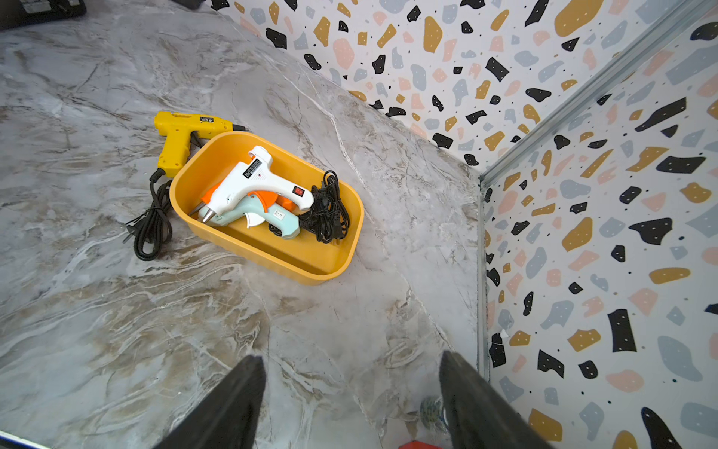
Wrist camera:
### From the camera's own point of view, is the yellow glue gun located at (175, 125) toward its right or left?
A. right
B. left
B

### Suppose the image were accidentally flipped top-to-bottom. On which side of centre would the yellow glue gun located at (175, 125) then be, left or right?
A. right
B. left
B

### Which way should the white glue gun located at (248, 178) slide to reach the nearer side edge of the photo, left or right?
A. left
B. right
A

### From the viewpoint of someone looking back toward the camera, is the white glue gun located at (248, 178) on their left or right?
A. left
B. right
B

